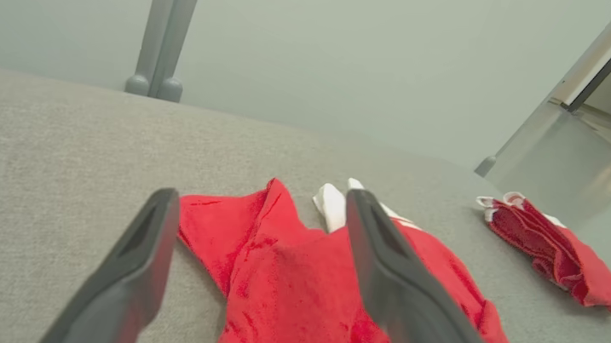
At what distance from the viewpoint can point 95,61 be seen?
2.193ft

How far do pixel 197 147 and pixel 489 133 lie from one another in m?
1.020

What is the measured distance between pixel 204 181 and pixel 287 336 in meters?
0.159

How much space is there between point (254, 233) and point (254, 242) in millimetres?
10

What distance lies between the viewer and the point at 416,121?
107.0cm

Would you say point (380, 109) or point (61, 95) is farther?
point (380, 109)

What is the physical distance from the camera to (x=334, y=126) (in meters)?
0.976

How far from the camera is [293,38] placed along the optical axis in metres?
0.797

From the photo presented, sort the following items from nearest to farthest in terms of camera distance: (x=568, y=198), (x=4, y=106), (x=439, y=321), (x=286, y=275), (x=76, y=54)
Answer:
1. (x=439, y=321)
2. (x=286, y=275)
3. (x=4, y=106)
4. (x=76, y=54)
5. (x=568, y=198)

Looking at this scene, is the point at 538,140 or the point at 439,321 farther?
the point at 538,140

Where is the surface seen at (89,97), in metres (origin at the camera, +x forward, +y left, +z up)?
(0.384, 0.210, 0.073)

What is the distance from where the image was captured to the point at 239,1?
0.713 meters

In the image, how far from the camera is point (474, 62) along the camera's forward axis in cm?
101.4

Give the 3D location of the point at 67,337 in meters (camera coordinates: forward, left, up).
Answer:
(0.059, 0.036, -0.026)

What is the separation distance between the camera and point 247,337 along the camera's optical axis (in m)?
0.224

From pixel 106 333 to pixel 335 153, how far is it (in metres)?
0.467

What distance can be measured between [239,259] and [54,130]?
187mm

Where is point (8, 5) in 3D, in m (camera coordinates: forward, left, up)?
(0.566, 0.439, 0.249)

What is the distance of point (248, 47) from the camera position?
0.774 meters

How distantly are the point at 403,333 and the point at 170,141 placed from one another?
1.101 feet

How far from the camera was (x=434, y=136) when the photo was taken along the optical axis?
1135mm

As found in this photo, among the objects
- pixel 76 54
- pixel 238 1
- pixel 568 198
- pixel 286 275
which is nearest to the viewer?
pixel 286 275

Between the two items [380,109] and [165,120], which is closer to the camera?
[165,120]
